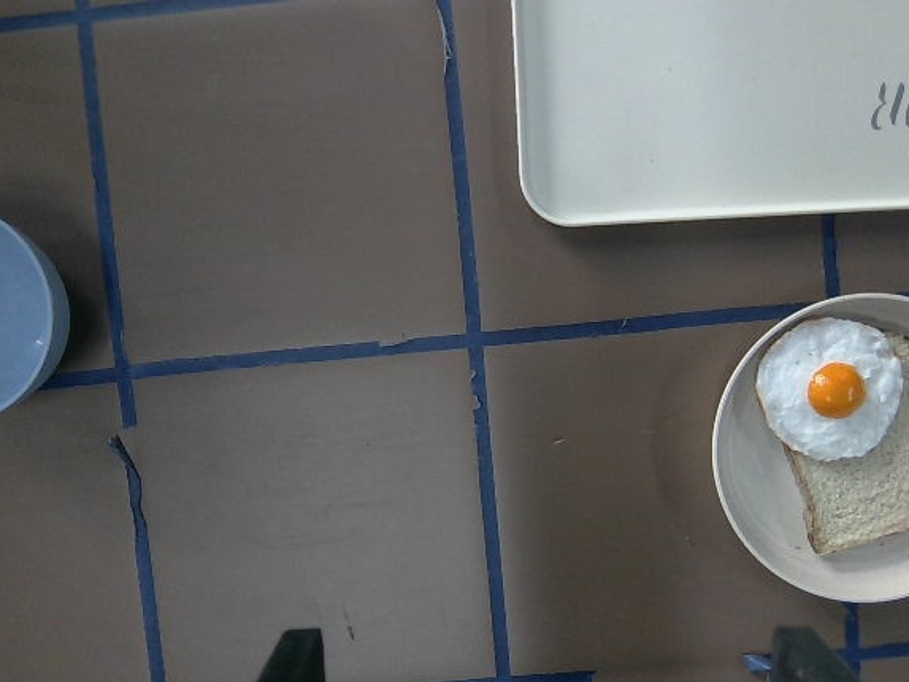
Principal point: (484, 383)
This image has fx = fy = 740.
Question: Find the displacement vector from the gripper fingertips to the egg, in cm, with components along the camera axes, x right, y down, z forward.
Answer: (20.3, -6.2, 29.6)

